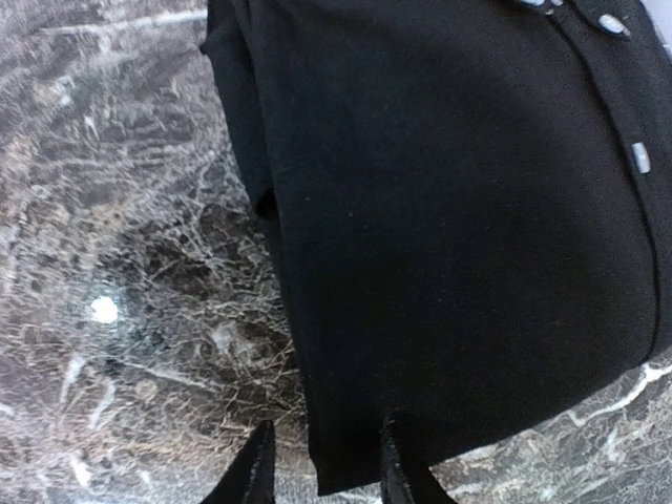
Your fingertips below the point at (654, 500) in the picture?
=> No.
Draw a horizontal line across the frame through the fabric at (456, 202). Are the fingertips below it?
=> Yes.
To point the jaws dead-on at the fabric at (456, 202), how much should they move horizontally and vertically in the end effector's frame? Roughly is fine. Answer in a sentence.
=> Adjust 4 centimetres right and 5 centimetres up.
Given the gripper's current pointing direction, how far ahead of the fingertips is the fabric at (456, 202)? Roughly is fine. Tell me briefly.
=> Roughly 5 centimetres.
